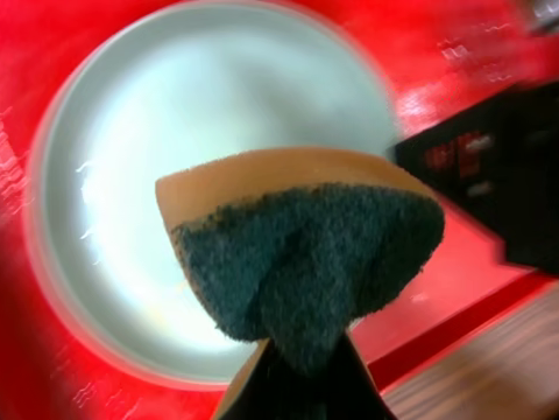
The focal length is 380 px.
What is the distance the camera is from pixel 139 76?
17.6 cm

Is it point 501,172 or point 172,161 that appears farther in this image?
point 172,161

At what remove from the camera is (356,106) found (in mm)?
218

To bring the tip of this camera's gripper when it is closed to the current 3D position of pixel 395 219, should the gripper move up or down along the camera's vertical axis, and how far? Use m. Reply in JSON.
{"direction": "up", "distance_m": 0.032}

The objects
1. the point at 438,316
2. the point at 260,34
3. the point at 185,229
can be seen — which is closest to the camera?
the point at 185,229

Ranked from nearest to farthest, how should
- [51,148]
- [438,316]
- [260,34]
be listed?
[51,148], [260,34], [438,316]

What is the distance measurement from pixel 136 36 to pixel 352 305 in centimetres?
15.7

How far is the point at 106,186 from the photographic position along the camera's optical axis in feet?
0.585

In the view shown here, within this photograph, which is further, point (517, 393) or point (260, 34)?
point (517, 393)

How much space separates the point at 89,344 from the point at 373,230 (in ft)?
0.544

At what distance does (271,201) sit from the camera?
0.231 ft

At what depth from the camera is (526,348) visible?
0.327 meters

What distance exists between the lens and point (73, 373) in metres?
0.185

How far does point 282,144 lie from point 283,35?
56mm

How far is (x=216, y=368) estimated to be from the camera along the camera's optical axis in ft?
0.690

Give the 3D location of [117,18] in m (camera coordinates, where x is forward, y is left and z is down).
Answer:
(0.170, 0.070, -0.083)

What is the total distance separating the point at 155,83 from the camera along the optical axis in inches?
7.01

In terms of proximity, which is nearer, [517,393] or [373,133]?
[373,133]

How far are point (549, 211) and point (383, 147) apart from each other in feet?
0.387

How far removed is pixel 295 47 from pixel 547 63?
0.725 ft

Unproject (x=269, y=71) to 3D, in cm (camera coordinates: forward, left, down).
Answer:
(19.5, 0.5, -7.1)

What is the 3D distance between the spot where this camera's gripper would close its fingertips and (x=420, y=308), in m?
0.199

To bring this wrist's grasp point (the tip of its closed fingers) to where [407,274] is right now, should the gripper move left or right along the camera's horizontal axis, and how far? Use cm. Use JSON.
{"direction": "right", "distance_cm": 2.1}

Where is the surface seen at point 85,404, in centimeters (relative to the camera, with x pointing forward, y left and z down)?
(18.9, 9.3, 9.4)

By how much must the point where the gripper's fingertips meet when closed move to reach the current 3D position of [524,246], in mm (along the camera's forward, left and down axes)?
(38, -84, -20)

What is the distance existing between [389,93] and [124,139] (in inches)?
6.00

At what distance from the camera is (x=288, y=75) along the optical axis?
0.199 m
